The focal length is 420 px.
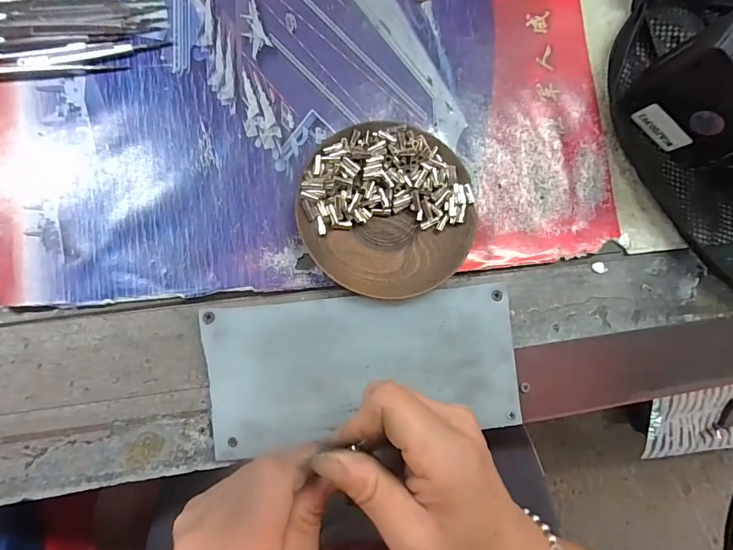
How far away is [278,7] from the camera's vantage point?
0.965 feet

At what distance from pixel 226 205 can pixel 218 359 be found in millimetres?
100

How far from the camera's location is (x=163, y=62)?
0.919 ft

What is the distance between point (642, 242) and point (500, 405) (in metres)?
0.16

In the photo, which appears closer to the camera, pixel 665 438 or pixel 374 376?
pixel 374 376

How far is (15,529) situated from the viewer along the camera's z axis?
14.02 inches

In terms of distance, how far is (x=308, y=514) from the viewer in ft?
0.69

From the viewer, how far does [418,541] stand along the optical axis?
0.19 metres

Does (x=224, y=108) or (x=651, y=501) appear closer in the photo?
(x=224, y=108)

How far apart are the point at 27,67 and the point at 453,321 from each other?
0.32 m

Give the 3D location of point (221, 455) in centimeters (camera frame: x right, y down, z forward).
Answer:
(-8.8, 11.0, 25.4)

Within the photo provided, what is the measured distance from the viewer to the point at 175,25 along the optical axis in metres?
0.28

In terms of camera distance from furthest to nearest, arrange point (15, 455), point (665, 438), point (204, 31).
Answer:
point (665, 438) → point (204, 31) → point (15, 455)

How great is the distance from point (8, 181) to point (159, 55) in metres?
0.12

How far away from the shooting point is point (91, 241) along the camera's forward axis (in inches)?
10.33

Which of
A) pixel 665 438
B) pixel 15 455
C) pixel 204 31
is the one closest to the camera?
pixel 15 455

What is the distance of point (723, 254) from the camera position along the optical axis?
0.32 meters

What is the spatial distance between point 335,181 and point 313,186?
0.01m

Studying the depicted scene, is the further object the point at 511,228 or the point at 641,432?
the point at 641,432

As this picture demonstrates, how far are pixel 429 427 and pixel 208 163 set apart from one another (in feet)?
0.71

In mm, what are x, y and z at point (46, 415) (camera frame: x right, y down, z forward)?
(-194, 85, 251)

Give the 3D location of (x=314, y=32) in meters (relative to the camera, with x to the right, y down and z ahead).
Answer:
(-0.037, -0.172, 0.297)

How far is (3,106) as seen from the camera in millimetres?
264
